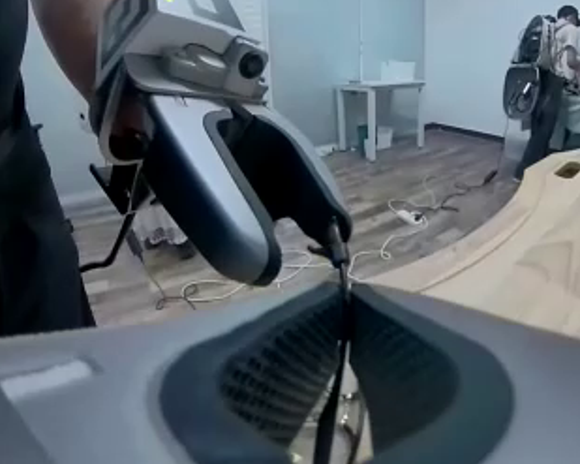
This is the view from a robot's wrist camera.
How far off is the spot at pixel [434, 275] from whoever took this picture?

24.0 centimetres.

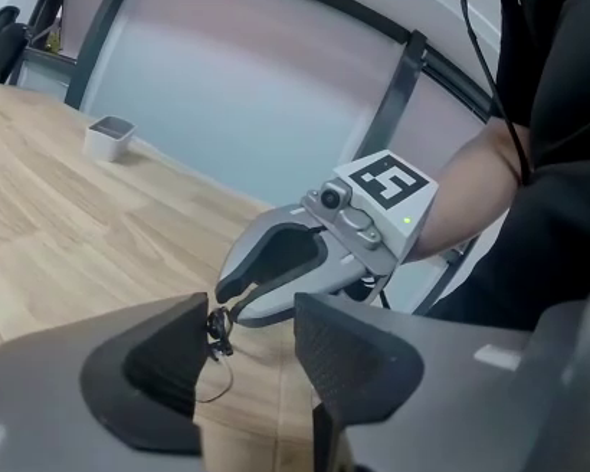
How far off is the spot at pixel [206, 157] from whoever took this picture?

103.4 centimetres.

